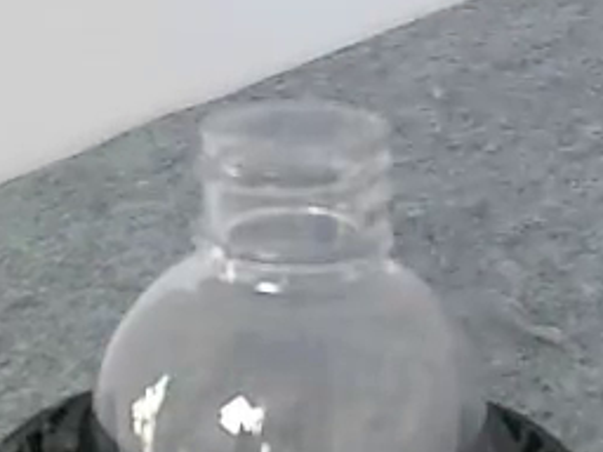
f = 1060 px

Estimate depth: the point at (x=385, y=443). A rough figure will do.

Approximately 4 in.

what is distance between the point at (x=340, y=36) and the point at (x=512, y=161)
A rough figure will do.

Approximately 6 in.

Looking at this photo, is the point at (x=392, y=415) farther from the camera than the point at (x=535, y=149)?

No.

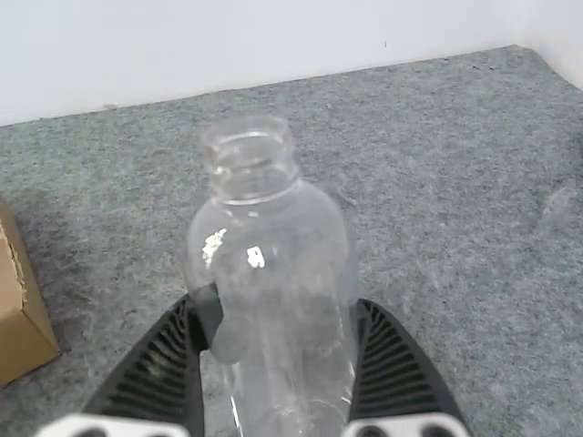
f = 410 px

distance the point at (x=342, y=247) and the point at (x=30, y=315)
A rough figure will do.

Approximately 8 in.

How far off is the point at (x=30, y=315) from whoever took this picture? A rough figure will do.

Approximately 9 in.

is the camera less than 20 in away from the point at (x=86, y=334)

Yes.

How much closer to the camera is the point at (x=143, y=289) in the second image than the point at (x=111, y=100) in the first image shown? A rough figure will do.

8 in.

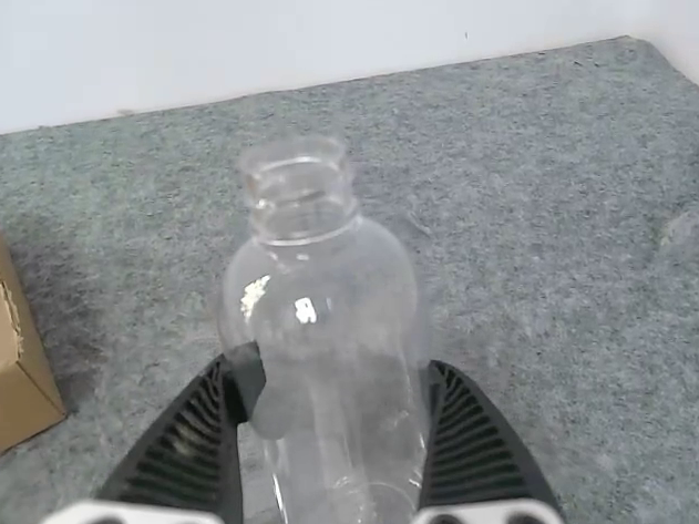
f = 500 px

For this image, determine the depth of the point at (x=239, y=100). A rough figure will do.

Approximately 19 in.

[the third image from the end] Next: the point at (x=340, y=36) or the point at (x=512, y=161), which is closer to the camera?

The point at (x=512, y=161).

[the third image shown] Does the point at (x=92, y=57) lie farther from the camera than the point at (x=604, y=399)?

Yes.

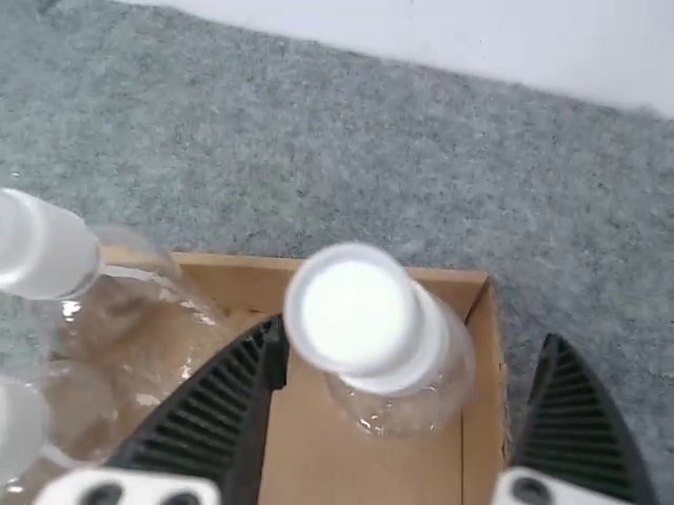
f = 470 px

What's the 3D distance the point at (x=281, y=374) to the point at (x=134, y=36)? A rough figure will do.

Approximately 12 in.

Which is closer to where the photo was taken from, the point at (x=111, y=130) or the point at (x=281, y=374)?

The point at (x=281, y=374).

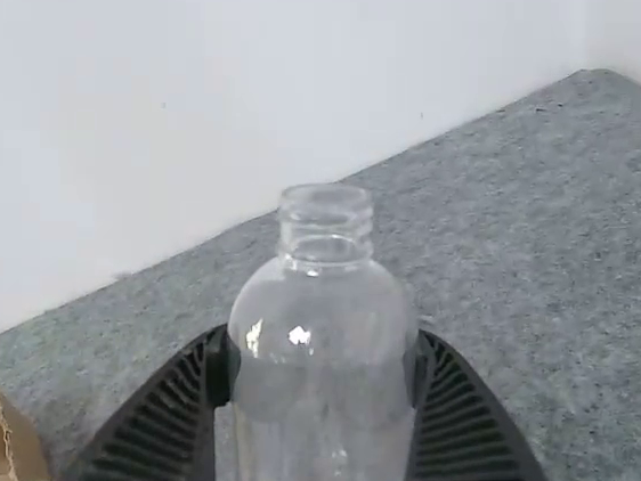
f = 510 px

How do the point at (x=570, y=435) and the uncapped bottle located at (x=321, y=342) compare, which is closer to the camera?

The uncapped bottle located at (x=321, y=342).

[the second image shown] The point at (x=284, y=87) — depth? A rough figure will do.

Approximately 20 in.

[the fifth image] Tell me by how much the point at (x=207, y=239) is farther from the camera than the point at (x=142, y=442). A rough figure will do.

Approximately 16 in.

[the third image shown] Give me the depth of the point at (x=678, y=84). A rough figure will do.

Approximately 19 in.

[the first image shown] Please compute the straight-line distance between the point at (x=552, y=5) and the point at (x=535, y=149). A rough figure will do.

Approximately 5 in.

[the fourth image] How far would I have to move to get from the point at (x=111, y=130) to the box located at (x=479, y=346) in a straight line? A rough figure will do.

Approximately 10 in.

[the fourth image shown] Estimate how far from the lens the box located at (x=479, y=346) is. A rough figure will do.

Approximately 7 in.

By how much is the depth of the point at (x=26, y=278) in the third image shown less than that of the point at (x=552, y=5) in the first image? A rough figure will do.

7 in.

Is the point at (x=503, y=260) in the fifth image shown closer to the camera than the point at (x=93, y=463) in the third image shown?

No.

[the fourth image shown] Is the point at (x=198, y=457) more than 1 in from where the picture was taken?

Yes.

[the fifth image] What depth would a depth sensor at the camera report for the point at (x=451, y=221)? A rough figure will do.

Approximately 16 in.

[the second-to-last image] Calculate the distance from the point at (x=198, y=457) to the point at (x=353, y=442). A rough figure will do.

Approximately 5 in.

